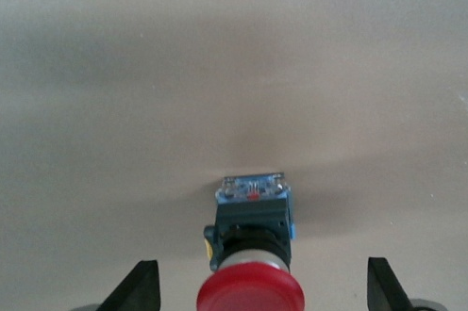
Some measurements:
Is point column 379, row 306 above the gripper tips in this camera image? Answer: No.
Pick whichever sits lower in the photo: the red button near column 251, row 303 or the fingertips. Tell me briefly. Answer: The red button near column 251, row 303 is lower in the photo.
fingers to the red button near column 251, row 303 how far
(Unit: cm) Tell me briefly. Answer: The distance from the fingertips to the red button near column 251, row 303 is 4 cm.
